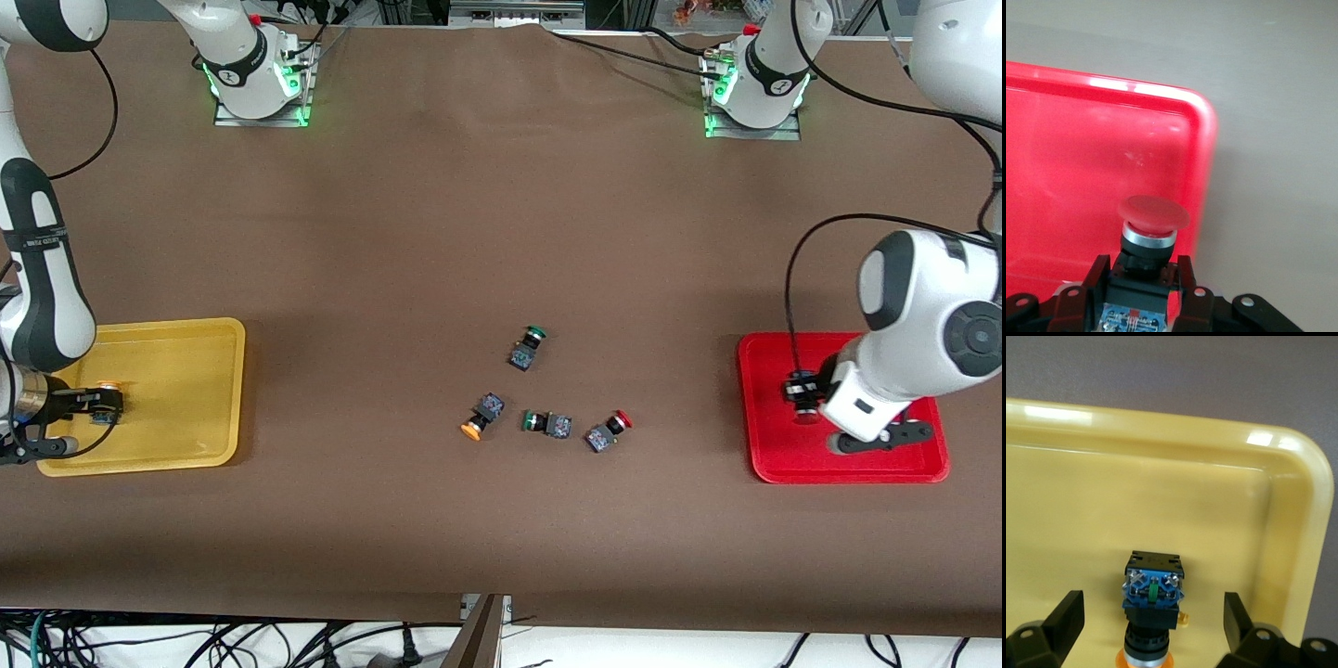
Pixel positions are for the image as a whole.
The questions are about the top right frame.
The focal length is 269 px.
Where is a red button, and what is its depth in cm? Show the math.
Pixel: (1153, 213)
Endpoints: (1119, 211), (1189, 220)
Size in the image = √((1189 − 1119)² + (220 − 211)²) = 71 px
Actual size ≈ 3.7 cm
Depth = focal length × actual size / size in the image = 269 × 3.7 / 71 = 14.0 cm
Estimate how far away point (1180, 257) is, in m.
0.155
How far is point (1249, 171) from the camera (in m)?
0.294
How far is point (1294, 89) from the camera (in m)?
0.279
